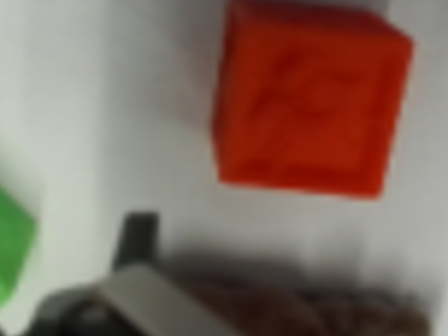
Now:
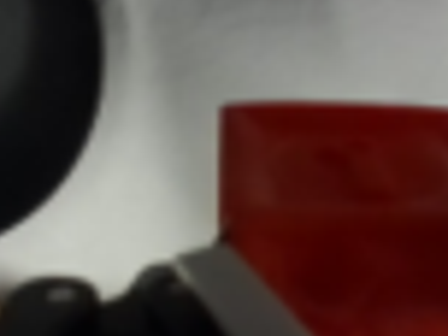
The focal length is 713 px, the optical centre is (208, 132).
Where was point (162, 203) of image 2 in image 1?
out of view
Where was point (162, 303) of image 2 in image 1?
on the gripper
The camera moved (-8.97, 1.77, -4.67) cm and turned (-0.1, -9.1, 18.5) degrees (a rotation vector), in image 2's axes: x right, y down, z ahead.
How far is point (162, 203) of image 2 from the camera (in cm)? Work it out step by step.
In image 1: out of view, so can't triangulate
Depth by eye: about 34.6 cm
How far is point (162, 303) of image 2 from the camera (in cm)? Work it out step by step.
In image 1: it moves with the camera, so can't triangulate
Depth by eye: about 10.9 cm
